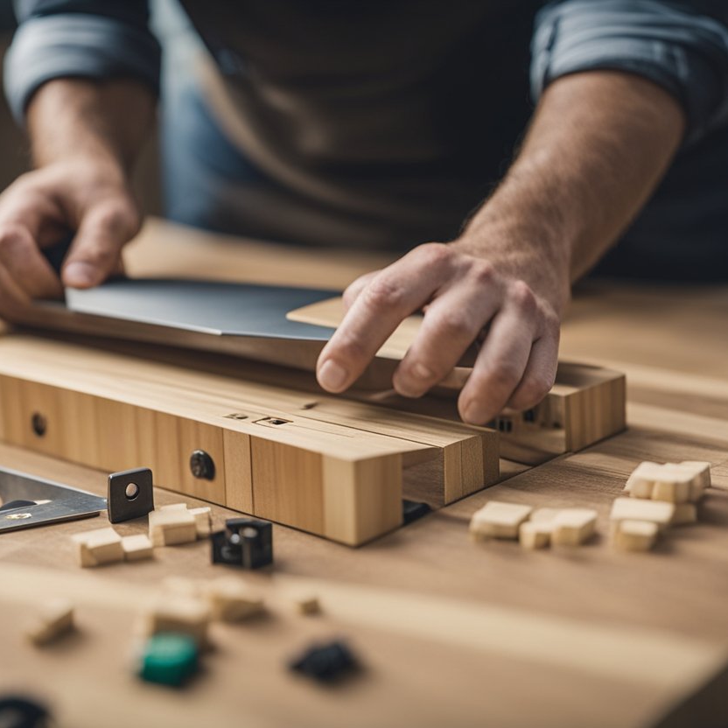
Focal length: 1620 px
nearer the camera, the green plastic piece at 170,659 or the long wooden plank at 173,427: green plastic piece
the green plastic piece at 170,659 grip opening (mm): 29
